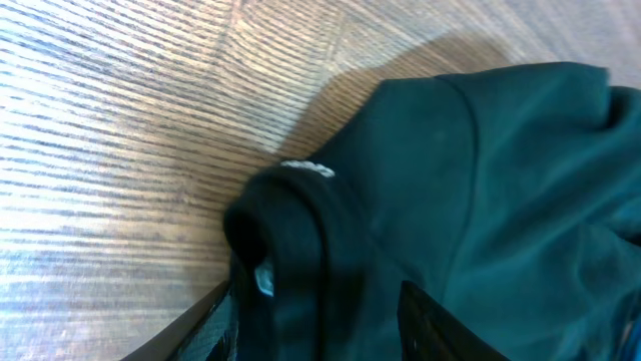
[request] If air were blown at the cloth near x=466, y=195 from the outside inward toward the photo's middle, which way would the cloth near x=466, y=195 be pushed, right or left?
A. left
B. right
[reply] A.
[request] Is the cloth near x=466, y=195 more or less of a hazard to an arm working on the left side of the view than to one on the right?
A. less
B. more
[reply] A.
